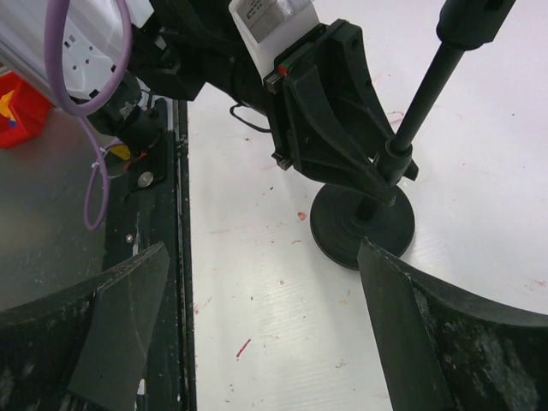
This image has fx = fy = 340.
- Which object has the greater depth, the spot at pixel (16, 43) or the spot at pixel (429, 81)?
- The spot at pixel (16, 43)
- How far away does the spot at pixel (424, 45) sit from the point where this was shot?
- About 0.482 meters
- camera-to-spot at pixel (203, 346) minus camera-to-spot at pixel (102, 329)?
- About 0.292 meters
- Is it the case that the spot at pixel (271, 187) is closer to the camera than the spot at pixel (324, 276)? Reply YES or NO.
- NO
